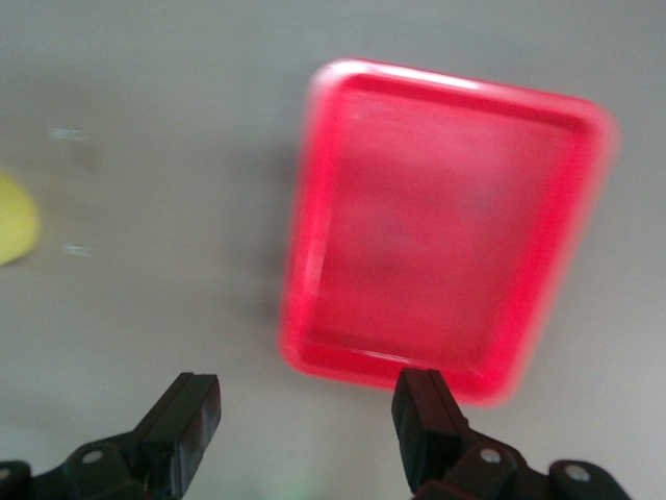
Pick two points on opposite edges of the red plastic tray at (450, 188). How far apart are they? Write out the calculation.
Physical size: about 28.7 cm
Edges: (296, 210), (567, 258)
Size in pixels = sqrt((567 - 296)^2 + (258 - 210)^2) = 275 px
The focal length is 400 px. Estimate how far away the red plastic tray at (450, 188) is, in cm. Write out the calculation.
Distance = focal length * physical size / size in pixels = 400 * 28.7 / 275 = 41.7 cm
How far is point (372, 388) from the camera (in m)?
0.50
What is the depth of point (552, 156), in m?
0.39
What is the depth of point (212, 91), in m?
0.39
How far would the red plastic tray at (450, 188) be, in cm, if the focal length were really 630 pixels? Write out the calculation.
Distance = focal length * physical size / size in pixels = 630 * 28.7 / 275 = 65.7 cm
